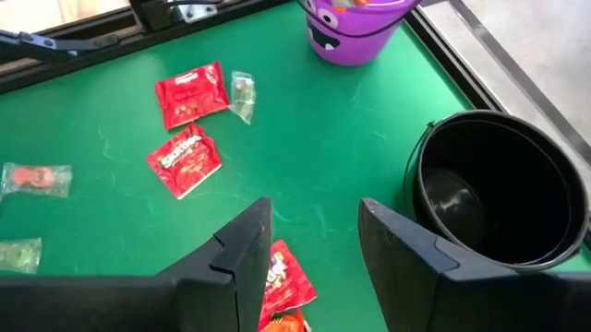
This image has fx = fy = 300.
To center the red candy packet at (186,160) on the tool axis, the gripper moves 146 millimeters left and 71 millimeters down.
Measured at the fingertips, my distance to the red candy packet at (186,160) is 304 millimeters.
